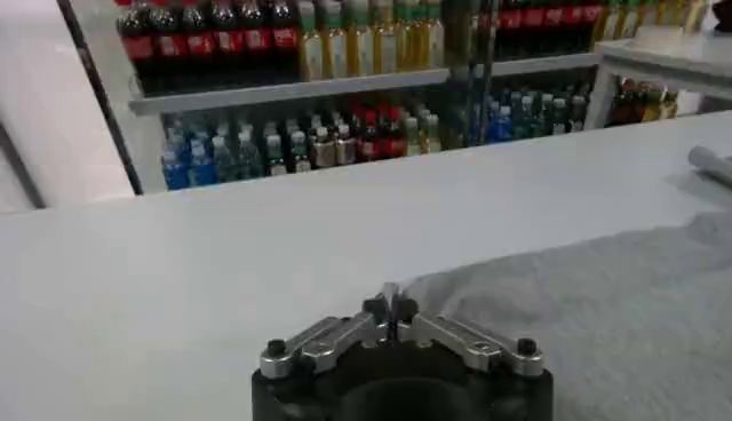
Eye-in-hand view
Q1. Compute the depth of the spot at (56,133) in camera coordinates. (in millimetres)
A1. 1521 millimetres

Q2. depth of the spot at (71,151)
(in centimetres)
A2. 157.4 centimetres

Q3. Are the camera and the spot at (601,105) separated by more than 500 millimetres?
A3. Yep

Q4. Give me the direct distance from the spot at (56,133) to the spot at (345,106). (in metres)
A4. 1.256 metres

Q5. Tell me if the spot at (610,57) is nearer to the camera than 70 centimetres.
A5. Nope

